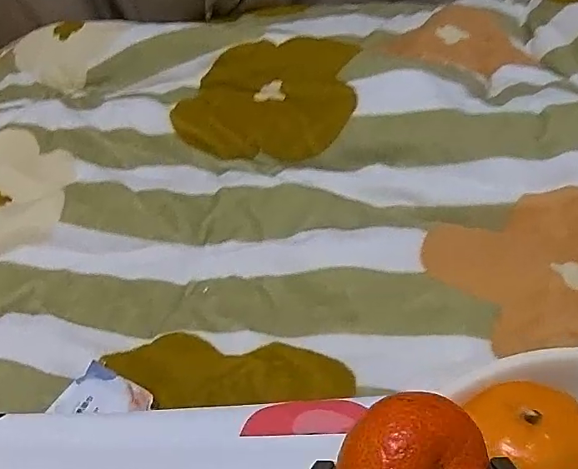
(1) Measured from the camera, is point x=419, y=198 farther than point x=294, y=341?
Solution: yep
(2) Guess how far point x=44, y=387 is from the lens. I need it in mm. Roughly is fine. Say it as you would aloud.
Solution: five hundred fifty-two millimetres
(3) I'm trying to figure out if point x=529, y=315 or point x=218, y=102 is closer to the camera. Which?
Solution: point x=529, y=315
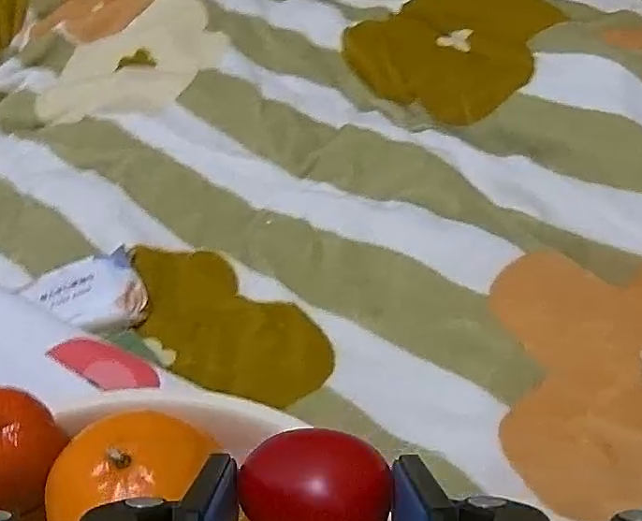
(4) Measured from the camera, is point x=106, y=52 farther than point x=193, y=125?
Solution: yep
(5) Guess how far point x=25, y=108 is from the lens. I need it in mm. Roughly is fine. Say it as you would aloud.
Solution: eight hundred twenty-eight millimetres
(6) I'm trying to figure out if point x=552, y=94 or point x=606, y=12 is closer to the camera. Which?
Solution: point x=552, y=94
